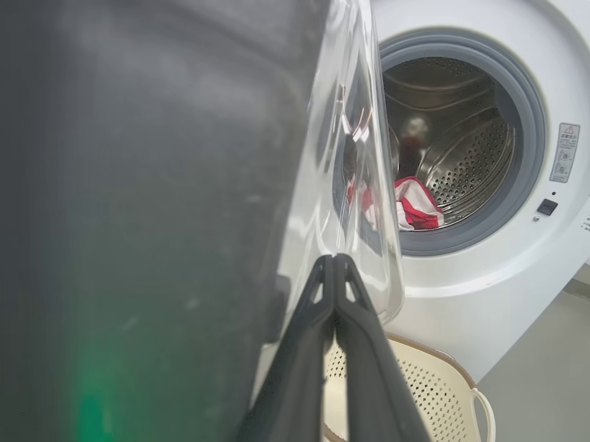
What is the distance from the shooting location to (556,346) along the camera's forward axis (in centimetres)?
81.1

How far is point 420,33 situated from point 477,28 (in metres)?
0.071

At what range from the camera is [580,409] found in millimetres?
642

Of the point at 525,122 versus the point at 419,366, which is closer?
the point at 525,122

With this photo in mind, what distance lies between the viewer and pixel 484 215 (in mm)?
455

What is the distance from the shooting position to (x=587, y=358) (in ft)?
2.579

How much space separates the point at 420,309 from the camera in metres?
0.543

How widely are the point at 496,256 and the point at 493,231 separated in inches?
1.98

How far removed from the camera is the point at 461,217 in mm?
507

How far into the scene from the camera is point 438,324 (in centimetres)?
54.6

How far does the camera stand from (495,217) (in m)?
0.440

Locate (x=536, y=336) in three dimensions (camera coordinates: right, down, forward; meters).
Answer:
(0.746, 0.361, 0.836)

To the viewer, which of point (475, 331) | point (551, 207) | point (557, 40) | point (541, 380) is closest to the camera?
point (557, 40)

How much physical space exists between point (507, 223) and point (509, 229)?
0.012 m

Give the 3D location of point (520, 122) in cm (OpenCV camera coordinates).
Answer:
(30.9, -13.6, 37.0)

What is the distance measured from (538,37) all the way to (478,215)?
0.871ft

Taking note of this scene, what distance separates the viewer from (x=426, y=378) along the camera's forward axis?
1.881ft

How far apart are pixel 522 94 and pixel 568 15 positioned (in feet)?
0.318

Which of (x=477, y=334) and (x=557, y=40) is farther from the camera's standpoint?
(x=477, y=334)

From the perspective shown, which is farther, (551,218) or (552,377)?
(552,377)

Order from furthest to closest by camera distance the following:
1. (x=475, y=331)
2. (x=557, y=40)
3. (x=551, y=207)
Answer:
1. (x=475, y=331)
2. (x=551, y=207)
3. (x=557, y=40)

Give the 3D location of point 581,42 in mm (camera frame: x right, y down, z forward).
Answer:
(340, -214, 299)

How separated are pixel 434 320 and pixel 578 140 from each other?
0.376 meters
